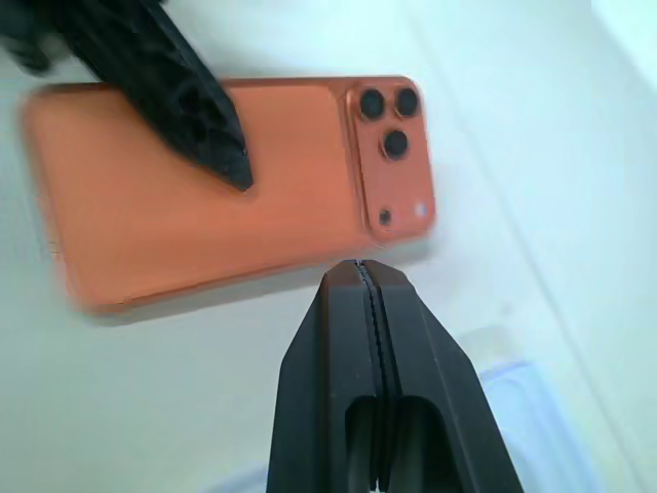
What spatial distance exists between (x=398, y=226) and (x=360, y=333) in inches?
5.16

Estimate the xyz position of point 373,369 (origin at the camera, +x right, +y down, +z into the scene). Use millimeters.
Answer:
(8, 19, 61)

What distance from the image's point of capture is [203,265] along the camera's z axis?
0.15 m

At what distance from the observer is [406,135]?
0.620ft

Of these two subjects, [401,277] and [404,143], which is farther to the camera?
[404,143]

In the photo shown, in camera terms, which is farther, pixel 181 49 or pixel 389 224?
pixel 389 224

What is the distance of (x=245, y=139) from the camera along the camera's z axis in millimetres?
149

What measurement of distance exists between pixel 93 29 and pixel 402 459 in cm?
14.6

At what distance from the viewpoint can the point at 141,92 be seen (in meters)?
0.13

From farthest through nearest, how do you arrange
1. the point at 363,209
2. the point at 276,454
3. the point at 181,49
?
the point at 363,209, the point at 181,49, the point at 276,454

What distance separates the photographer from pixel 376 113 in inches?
7.10

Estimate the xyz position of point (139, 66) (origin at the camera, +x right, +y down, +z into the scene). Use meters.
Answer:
(-0.059, -0.058, 0.129)

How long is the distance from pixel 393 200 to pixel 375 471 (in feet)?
0.46

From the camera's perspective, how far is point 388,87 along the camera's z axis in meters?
0.18

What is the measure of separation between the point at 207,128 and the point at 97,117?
0.04 meters

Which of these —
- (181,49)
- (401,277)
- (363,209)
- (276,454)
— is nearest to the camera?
(276,454)

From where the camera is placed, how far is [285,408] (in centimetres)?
6.1

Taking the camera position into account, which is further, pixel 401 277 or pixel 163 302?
pixel 163 302

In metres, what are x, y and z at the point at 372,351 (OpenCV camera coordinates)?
(0.008, 0.017, 0.064)

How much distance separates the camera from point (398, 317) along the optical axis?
6.9 centimetres

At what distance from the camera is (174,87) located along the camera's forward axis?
13.2 centimetres

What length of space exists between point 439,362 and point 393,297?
1.4cm
